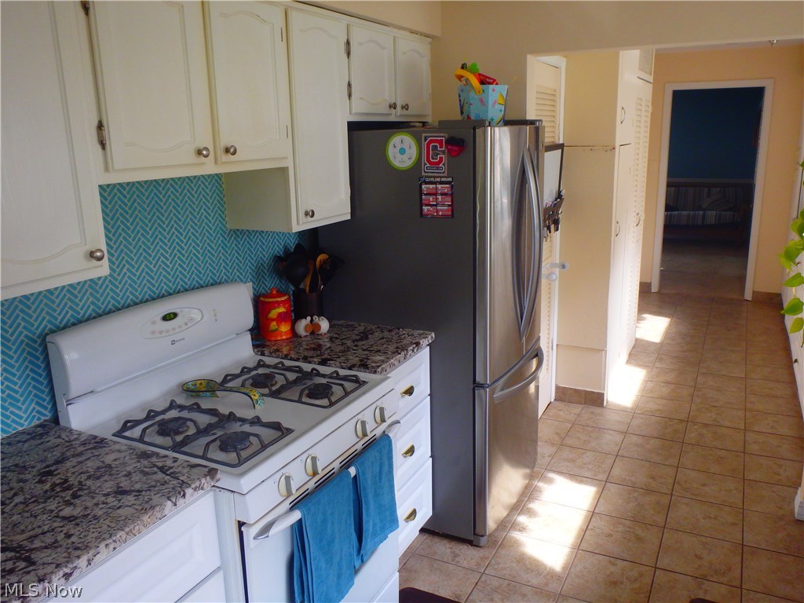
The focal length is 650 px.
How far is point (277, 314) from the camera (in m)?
2.567
